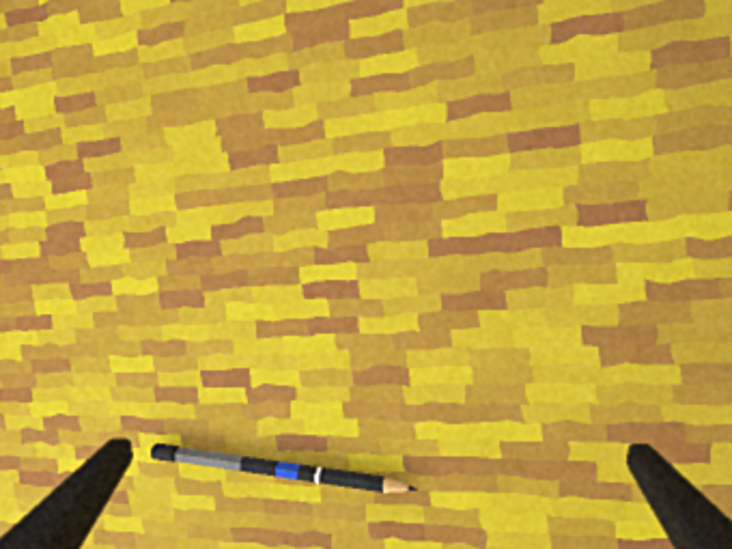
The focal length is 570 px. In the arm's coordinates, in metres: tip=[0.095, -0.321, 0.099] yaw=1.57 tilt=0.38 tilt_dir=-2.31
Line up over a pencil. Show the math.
Pencil: at (278, 468)
Going straight down, the gripper lands at: (474, 310)
Error right in the image: about -0.096 m
Error up in the image: about -0.085 m
Image right, in the arm's axes = (cos(yaw), sin(yaw)) = (cos(1.57), sin(1.57)) = (0.001, 1.000)
Image up, in the arm's axes = (-sin(yaw), cos(yaw)) = (-1.000, 0.001)
Move = error right * image right + error up * image up = -0.096 * (0.001, 1.000) + (-0.085) * (-1.000, 0.001) = (0.085, -0.096) m
New position = tip + move = (0.095, -0.321) + (0.085, -0.096) = (0.180, -0.417) m
Distance to move = sqrt(0.085^2 + (-0.096)^2) = 0.128 m
Lined up to begin with (within 0.02 m)? 0.128 >= 0.02, so no
